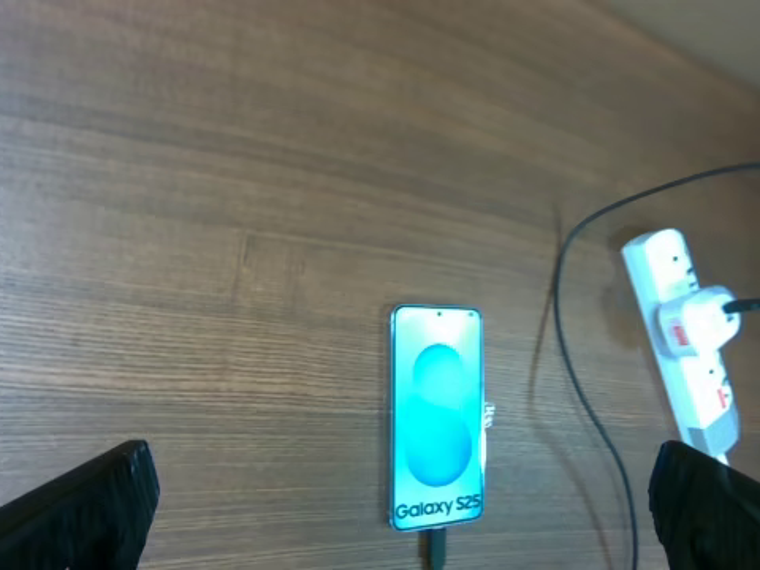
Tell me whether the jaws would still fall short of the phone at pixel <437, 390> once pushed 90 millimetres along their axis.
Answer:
Yes
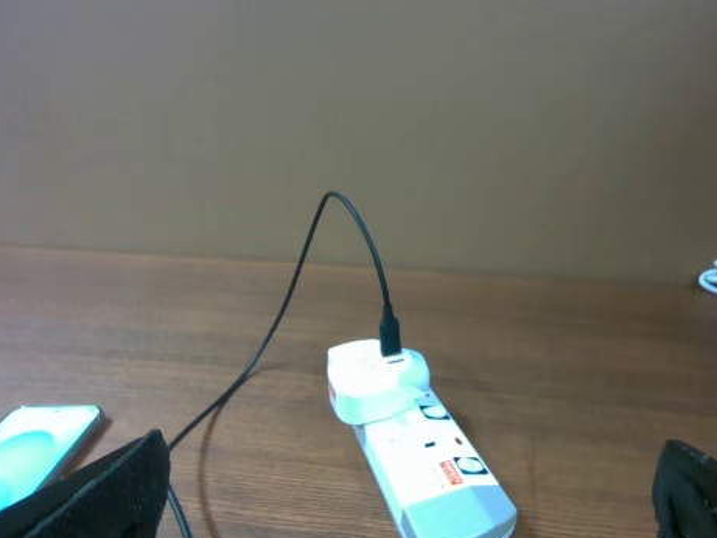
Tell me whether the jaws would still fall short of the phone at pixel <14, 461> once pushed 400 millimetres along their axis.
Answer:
No
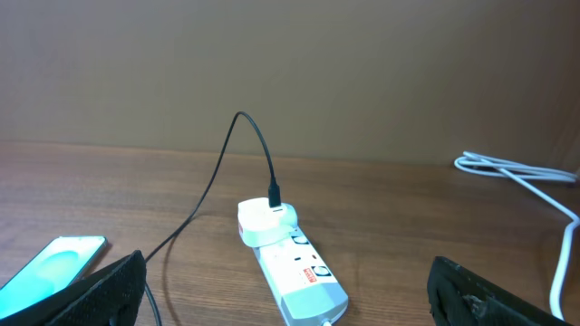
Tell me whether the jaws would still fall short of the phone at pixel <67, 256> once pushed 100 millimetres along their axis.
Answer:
Yes
